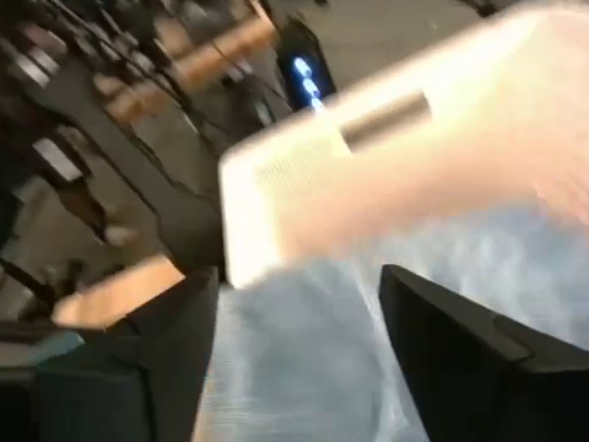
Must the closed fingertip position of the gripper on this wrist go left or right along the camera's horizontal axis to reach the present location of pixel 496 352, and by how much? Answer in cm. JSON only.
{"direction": "right", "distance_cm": 2.7}

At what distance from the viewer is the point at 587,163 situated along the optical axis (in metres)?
0.345

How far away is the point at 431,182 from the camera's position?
0.407 meters

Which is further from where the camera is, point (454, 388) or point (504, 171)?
point (504, 171)

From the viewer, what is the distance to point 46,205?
255.3cm

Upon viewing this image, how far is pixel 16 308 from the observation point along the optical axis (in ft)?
7.602

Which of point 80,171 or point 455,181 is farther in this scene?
point 80,171

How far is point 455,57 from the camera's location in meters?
0.341

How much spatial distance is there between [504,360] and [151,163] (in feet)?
1.354

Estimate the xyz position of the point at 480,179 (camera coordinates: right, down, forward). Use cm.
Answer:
(18.5, -4.1, 41.1)

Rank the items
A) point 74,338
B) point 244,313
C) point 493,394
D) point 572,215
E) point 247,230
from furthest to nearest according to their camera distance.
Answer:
point 74,338 > point 572,215 > point 247,230 > point 244,313 > point 493,394

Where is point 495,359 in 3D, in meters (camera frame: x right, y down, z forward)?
(0.031, 0.022, 0.064)

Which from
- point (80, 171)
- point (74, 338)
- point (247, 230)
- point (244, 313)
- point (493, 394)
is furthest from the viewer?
point (80, 171)

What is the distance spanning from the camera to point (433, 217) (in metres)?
0.430

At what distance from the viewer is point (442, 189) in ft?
1.357

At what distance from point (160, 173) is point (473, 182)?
12.70 inches

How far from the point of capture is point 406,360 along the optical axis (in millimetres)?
93

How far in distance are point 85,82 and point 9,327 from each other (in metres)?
0.297

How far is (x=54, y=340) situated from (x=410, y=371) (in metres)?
0.481

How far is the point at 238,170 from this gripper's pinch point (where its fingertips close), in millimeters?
261

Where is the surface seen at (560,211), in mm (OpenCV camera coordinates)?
(238, -8, 371)

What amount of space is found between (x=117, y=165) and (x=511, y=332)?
42.1cm

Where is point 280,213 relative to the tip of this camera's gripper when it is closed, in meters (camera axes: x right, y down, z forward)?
(-0.019, -0.027, 0.292)

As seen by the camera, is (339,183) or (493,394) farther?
(339,183)

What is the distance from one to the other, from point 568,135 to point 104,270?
6.340 ft

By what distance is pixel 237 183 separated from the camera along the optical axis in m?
0.340

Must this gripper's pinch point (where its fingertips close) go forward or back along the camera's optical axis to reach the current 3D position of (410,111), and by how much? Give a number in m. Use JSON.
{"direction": "forward", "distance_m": 0.253}
